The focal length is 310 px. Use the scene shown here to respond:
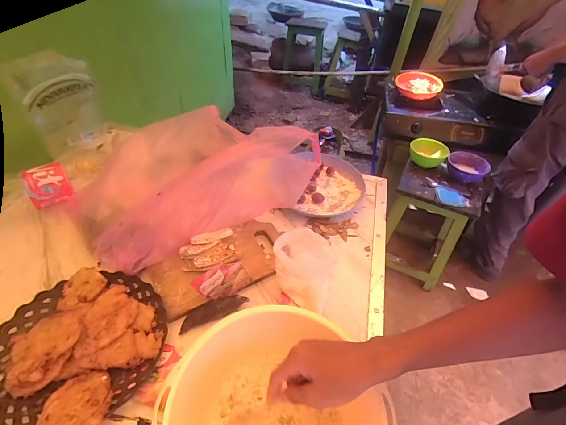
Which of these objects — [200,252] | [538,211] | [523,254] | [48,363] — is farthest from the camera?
[523,254]

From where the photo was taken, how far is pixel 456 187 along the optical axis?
4.118ft

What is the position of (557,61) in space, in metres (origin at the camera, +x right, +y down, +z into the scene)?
(0.929, -0.512, 1.064)

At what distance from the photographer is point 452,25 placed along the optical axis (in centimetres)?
184.8

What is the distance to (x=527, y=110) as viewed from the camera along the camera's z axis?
1393mm

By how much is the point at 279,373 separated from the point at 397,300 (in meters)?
1.24

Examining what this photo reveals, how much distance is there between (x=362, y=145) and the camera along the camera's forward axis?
2.36 meters

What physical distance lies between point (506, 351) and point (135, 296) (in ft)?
1.74

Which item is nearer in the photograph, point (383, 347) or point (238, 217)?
point (383, 347)

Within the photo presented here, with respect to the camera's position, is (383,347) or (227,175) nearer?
(383,347)

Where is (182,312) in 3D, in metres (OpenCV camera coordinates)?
(-0.163, 0.162, 0.510)

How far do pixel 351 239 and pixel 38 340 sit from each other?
1.781 feet

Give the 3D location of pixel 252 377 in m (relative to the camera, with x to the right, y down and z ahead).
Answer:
(-0.043, 0.233, 0.445)

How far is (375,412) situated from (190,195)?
43.2 centimetres

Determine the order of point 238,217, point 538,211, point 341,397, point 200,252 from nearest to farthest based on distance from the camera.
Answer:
point 341,397, point 200,252, point 238,217, point 538,211

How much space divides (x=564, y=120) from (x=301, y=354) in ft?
4.11

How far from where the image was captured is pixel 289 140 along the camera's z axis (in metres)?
0.56

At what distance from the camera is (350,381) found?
32.9 cm

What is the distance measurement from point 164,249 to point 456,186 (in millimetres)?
1151

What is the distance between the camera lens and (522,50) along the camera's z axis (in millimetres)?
1841

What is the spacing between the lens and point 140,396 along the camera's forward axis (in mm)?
425

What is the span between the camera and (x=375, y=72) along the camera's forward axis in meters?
2.13
